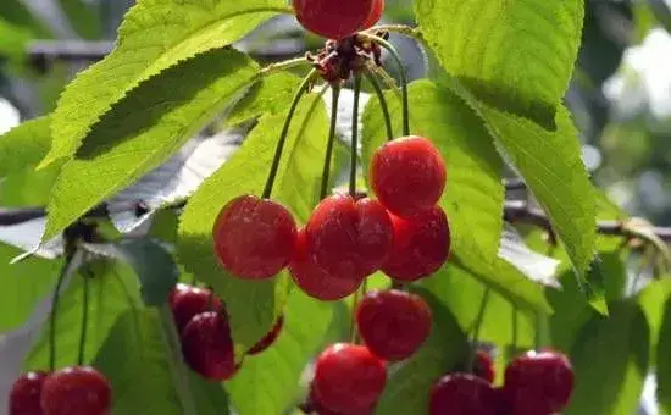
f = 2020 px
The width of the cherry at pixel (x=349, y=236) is 21mm.
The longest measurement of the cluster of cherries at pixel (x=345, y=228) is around 55mm.
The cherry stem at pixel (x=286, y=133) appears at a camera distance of 526mm.
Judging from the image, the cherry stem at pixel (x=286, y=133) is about 35mm long.
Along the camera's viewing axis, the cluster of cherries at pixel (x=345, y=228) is 488mm out.
